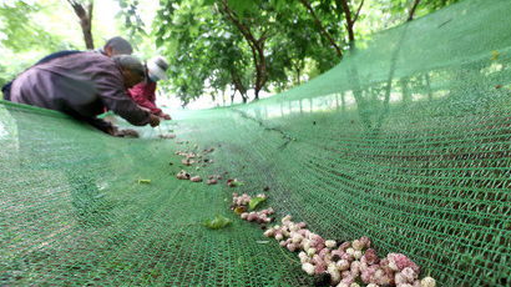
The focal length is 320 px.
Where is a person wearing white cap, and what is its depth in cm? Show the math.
Position in the image: (151, 86)
Opposite edges: (147, 109), (156, 56)
Apparent size = sqrt((156 - 147)^2 + (109 - 56)^2) = 54 px
True size: about 52.2 cm
Depth = focal length * true size / apparent size = 320 * 52.2 / 54 = 309.3 cm
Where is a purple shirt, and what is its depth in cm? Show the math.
Position in the image: (79, 87)
Opposite edges: (16, 77), (148, 112)
Apparent size = sqrt((148 - 16)^2 + (112 - 77)^2) = 137 px
True size: about 82.7 cm
Depth = focal length * true size / apparent size = 320 * 82.7 / 137 = 193.2 cm
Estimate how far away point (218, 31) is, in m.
3.20
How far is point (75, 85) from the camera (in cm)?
188.3
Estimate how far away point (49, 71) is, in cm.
185.9
